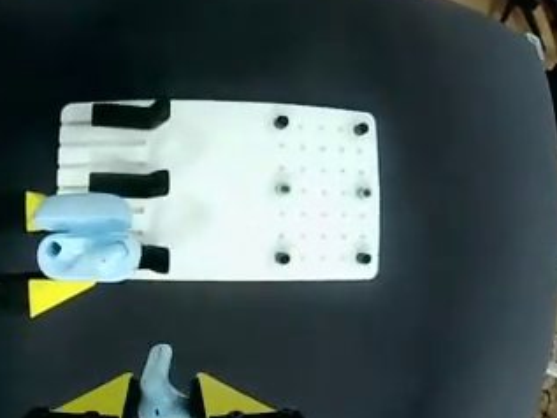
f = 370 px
1. Tell me the distance between the camera and pixel (274, 2). Reply in plain English.
In camera coordinates, pixel (274, 2) has a depth of 350 mm.
2. Checking: how far is pixel (417, 209) from my camera right now? Reply in plain English.
The camera sees pixel (417, 209) at a depth of 371 mm.
3. the depth at the single pale earbud located at (155, 390)? Reply in plain English.
In this image, the depth of the single pale earbud located at (155, 390) is roughly 89 mm.
4. What's the 3D distance pixel (438, 155) to pixel (433, 329)? Reply in plain English.
The straight-line distance between pixel (438, 155) and pixel (433, 329) is 185 mm.
